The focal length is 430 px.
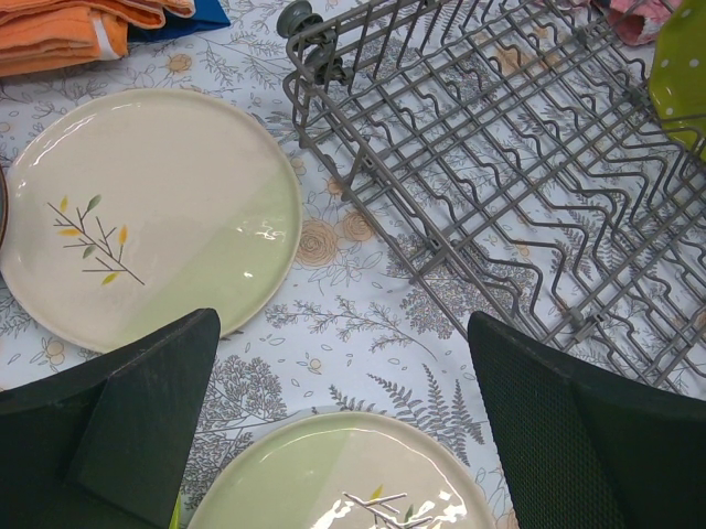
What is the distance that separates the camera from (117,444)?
0.281 ft

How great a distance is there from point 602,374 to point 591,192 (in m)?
0.360

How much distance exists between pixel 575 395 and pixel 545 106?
417 mm

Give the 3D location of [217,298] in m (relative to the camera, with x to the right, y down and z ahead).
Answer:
(-0.090, 0.021, 0.306)

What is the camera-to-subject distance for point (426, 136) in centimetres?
38.4

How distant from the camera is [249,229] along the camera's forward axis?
32.5 cm

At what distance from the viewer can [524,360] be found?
4.02 inches

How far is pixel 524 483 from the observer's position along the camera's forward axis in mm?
102

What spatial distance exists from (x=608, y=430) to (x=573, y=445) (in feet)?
0.043

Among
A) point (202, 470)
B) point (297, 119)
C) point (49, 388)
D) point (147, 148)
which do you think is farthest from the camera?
point (297, 119)

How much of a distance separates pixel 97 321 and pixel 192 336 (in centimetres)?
20.1

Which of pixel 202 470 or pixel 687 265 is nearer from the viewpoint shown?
pixel 202 470

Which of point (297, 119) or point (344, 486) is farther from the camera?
point (297, 119)

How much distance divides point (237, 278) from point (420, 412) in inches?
6.48

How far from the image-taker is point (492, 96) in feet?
1.351

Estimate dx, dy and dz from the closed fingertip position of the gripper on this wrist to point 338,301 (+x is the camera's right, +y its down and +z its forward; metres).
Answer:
(-0.003, 0.007, 0.178)

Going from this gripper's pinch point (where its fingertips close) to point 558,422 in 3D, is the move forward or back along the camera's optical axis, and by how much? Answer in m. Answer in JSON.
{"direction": "back", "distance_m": 0.064}

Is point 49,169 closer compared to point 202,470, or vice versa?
point 202,470

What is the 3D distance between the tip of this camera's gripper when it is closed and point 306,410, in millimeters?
173

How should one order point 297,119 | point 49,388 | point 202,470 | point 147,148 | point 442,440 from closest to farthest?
point 49,388
point 202,470
point 442,440
point 147,148
point 297,119

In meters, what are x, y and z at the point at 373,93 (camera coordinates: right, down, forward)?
(0.026, -0.158, 0.388)

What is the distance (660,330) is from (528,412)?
13.72 inches

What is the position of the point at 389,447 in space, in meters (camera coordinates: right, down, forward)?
(0.031, 0.123, 0.295)

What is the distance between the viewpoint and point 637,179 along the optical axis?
1.358ft

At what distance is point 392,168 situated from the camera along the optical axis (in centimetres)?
36.3

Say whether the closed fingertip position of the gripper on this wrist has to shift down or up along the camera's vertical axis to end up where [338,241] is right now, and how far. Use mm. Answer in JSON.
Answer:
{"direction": "up", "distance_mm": 39}

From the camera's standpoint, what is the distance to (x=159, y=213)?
1.041 ft
